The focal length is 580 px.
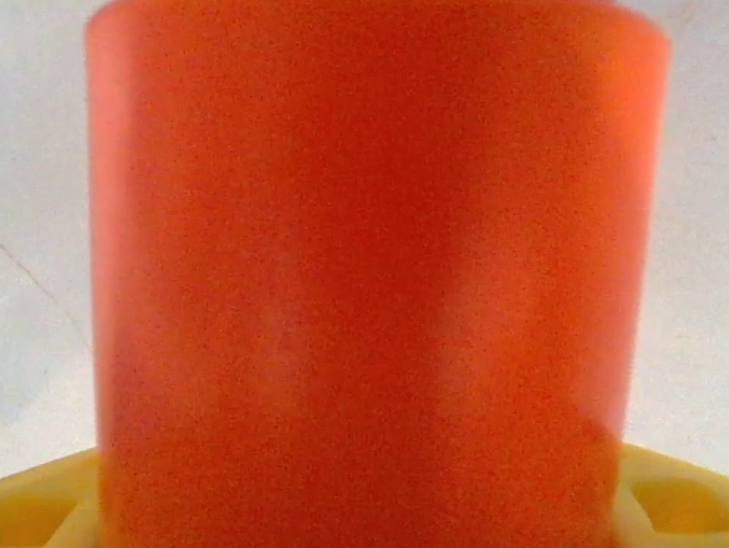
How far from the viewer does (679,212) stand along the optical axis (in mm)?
101

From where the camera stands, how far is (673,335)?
0.118 meters

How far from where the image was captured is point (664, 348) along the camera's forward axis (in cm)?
12.1

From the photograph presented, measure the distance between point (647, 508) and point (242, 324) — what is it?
5.5 cm

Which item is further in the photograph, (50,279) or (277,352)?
(50,279)

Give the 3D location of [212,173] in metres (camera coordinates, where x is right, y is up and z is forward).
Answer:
(-0.013, 0.009, 0.049)

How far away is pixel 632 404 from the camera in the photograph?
133 mm

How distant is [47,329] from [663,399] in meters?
0.185

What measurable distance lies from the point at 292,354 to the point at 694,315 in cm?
9.4

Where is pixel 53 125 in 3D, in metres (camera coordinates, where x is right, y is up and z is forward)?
(-0.075, 0.036, 0.134)

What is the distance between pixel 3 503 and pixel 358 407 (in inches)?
1.84

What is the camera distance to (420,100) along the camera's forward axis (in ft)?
0.154

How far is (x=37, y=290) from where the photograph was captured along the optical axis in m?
0.181

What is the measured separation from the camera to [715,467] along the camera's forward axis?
0.451ft

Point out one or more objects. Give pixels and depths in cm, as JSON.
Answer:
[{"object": "orange bottle", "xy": [368, 273], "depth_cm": 4.9}]

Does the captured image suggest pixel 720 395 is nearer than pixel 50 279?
Yes

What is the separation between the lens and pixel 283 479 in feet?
0.173

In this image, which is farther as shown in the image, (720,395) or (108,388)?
(720,395)
